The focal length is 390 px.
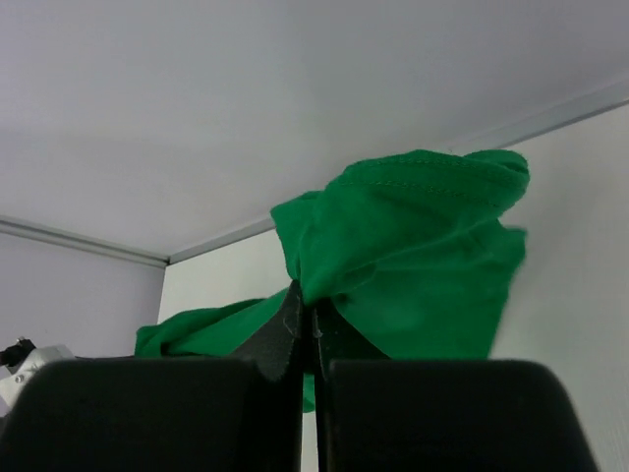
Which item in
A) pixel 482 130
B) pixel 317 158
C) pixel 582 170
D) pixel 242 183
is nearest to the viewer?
pixel 582 170

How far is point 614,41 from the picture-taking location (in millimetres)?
335

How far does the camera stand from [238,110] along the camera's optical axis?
0.44 meters

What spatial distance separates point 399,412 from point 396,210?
0.12m

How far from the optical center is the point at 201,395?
3.2cm

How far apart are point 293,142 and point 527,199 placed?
280mm

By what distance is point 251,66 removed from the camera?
1.243ft

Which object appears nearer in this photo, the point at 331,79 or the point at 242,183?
the point at 331,79

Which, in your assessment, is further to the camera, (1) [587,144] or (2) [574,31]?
(1) [587,144]

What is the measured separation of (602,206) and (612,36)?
0.486 ft

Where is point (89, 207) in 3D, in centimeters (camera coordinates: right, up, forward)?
(-42.0, 5.5, 72.0)

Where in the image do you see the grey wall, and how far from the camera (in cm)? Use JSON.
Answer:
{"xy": [198, 98], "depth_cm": 42.6}

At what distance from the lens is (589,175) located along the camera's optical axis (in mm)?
371

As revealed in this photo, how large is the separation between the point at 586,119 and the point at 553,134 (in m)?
0.03

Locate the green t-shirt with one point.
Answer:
(413, 256)

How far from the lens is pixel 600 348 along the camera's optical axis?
33.1cm

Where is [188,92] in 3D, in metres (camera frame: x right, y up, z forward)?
(-0.136, 0.158, 0.419)

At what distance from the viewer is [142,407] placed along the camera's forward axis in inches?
1.25

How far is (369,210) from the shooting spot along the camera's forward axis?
14.5 centimetres
